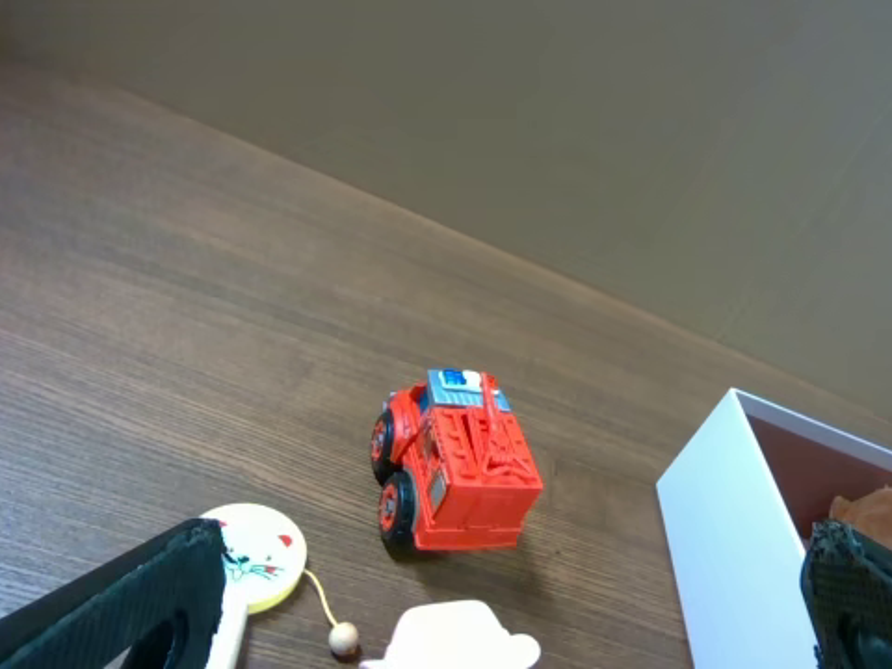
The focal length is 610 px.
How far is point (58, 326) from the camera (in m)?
0.313
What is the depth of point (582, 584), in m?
0.319
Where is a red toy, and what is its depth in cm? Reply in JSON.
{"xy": [452, 458], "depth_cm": 25.9}
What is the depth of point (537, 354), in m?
0.489
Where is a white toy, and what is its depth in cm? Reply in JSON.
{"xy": [448, 634], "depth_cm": 21.9}
